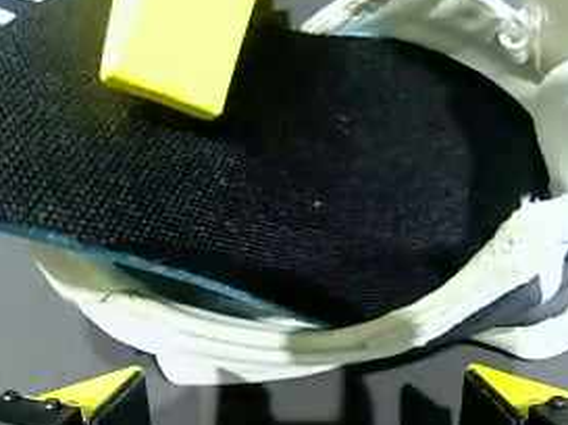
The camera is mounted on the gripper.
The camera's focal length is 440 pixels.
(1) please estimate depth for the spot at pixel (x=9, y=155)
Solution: About 4.8 cm.
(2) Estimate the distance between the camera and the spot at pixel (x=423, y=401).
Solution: About 16.4 cm from the camera.
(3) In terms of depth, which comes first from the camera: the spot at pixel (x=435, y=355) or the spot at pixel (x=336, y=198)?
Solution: Going with the spot at pixel (x=336, y=198).
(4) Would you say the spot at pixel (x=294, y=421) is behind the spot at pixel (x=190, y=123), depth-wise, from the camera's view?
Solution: yep
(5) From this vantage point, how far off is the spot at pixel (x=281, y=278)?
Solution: Around 7.5 cm.
